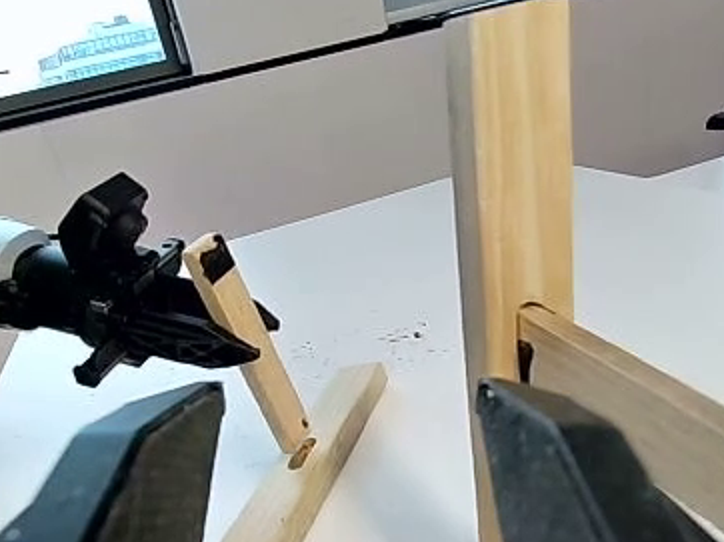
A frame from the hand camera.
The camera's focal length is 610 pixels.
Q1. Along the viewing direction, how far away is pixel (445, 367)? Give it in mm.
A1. Around 447 mm.

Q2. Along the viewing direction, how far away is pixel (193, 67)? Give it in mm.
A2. Around 1348 mm.

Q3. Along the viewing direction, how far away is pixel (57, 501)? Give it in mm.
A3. Around 64 mm.

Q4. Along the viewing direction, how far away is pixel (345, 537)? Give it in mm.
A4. Around 307 mm.

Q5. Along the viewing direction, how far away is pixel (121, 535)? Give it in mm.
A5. Around 63 mm.

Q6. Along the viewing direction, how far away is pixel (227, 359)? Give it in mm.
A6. Around 317 mm.

